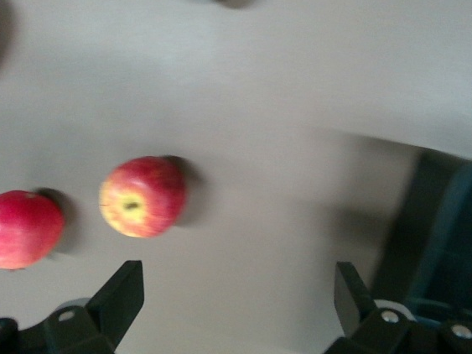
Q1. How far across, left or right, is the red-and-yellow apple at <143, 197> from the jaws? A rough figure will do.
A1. 9 centimeters left

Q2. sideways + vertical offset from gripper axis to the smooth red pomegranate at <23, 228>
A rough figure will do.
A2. 22 centimeters left and 2 centimeters down

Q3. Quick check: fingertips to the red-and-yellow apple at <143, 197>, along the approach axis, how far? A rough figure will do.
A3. ~12 centimeters

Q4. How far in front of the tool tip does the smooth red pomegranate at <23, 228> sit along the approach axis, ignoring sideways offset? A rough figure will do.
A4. ~15 centimeters

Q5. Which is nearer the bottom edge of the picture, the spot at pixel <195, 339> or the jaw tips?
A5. the spot at pixel <195, 339>

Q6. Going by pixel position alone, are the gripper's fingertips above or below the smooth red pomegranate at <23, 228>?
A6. below

